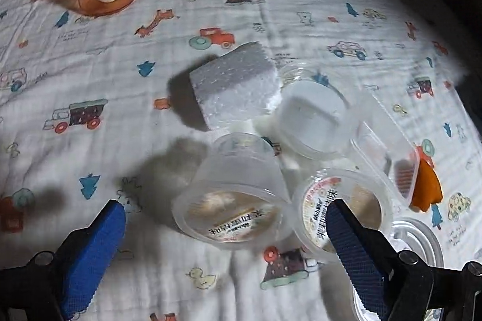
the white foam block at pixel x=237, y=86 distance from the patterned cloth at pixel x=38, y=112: 172 millimeters
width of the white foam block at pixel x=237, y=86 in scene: 61 millimeters
